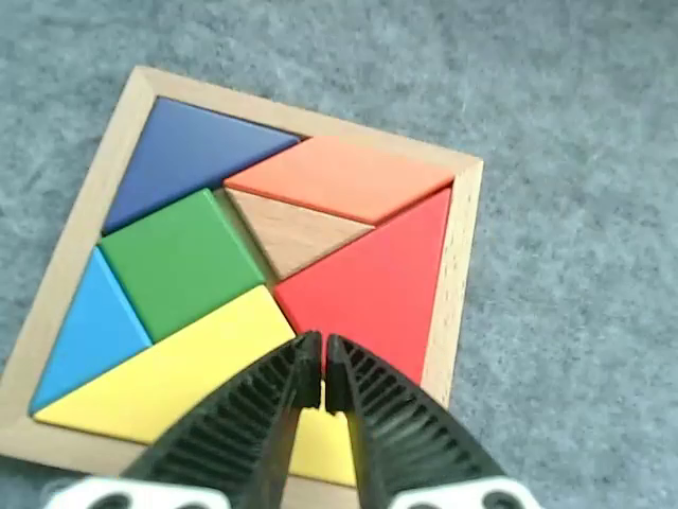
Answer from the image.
the dark blue triangle seen at column 179, row 148 → the red triangle seen at column 382, row 286 length: 7.7 cm
the light blue triangle seen at column 90, row 335 depth estimate: 13.2 cm
depth reading for the green square seen at column 179, row 260: 14.1 cm
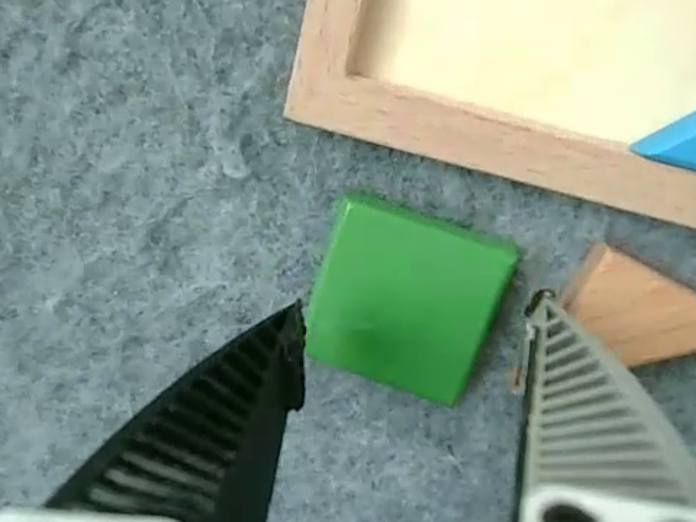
the tan triangle seen at column 653, row 313 → the green square seen at column 411, row 299 length: 4.5 cm
the spot at pixel column 44, row 334 depth estimate: 15.1 cm
depth reading for the tray seen at column 458, row 135: 11.7 cm
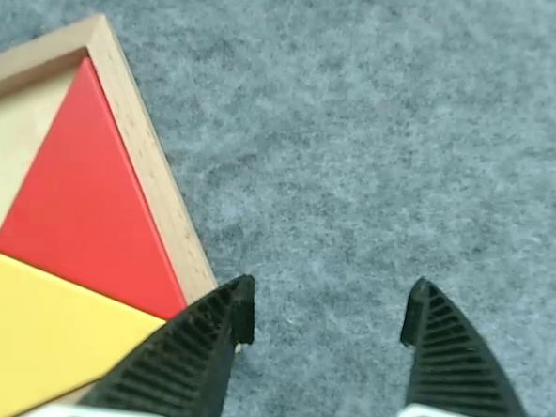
the spot at pixel column 131, row 398 → the tray seen at column 149, row 162 length: 7.9 cm
the tray seen at column 149, row 162 depth estimate: 13.7 cm
depth reading for the spot at pixel column 445, row 190: 14.3 cm
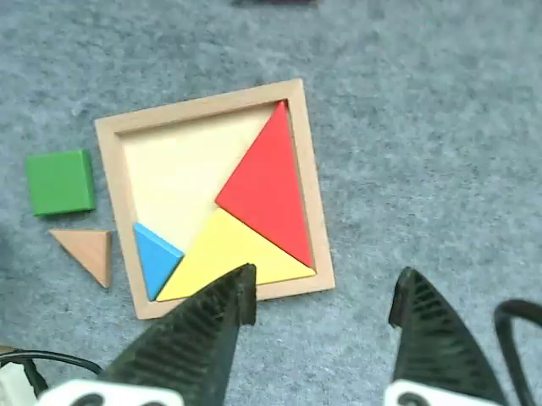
the yellow triangle seen at column 229, row 255 → the small blue triangle seen at column 154, row 255 length: 4.5 cm
the yellow triangle seen at column 229, row 255 depth estimate: 22.4 cm
depth reading for the spot at pixel column 23, row 42: 22.6 cm
